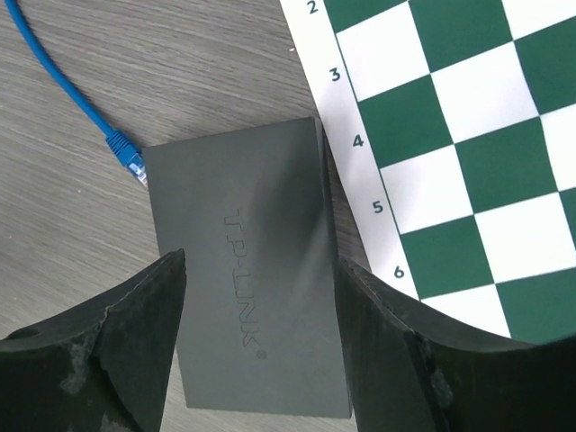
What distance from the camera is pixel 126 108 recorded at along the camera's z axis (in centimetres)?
24.1

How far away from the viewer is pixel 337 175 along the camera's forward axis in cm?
21.6

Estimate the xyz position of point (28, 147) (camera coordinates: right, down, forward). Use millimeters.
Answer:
(-185, -49, 265)

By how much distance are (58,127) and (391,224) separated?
0.744 feet

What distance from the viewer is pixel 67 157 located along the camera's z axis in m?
0.258

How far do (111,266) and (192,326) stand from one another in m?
0.082

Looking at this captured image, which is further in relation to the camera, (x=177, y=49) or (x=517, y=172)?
(x=177, y=49)

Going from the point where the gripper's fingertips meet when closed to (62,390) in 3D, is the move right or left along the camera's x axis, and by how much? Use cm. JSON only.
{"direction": "left", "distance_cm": 2.2}

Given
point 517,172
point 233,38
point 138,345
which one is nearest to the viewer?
point 138,345

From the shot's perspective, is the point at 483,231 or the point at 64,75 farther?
the point at 64,75

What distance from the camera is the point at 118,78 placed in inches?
9.43

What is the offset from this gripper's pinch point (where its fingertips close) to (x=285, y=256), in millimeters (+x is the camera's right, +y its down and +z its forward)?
(11, 4, 55)

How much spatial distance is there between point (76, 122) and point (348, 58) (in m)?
0.180

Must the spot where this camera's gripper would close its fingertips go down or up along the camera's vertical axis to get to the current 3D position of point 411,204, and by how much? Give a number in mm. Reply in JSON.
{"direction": "up", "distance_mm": 23}

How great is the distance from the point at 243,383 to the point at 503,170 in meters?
0.179

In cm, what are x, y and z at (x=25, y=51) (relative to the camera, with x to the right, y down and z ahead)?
(-18.0, -11.3, 25.3)

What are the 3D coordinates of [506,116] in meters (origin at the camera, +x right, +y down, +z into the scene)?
(0.103, -0.047, 0.191)

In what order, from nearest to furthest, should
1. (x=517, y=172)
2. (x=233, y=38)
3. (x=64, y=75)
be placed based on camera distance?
(x=517, y=172) < (x=233, y=38) < (x=64, y=75)

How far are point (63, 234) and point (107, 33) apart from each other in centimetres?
14.0

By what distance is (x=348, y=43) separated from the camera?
0.666 feet

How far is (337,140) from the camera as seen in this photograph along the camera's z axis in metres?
0.212

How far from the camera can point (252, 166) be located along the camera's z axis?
20.1 centimetres

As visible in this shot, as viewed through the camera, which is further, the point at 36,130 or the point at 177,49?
the point at 36,130

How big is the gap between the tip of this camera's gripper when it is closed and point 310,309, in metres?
0.069

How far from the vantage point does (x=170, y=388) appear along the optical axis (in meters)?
0.264

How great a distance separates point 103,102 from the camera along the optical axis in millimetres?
245

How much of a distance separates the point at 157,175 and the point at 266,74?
8.4 cm
